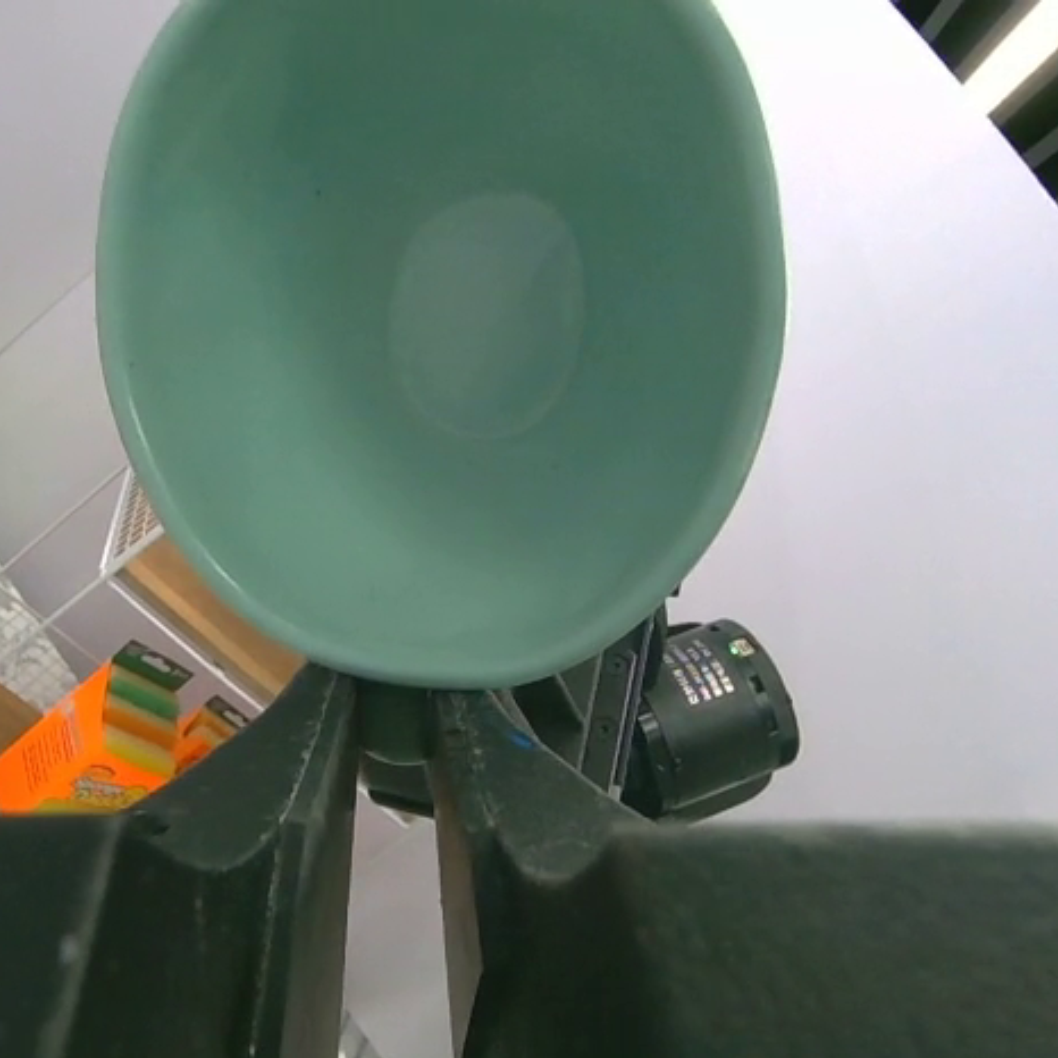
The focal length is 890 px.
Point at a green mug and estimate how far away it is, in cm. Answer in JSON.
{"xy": [443, 255], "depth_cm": 14.9}
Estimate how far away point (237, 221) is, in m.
0.14
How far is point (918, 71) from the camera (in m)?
0.78
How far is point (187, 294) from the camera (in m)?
0.13
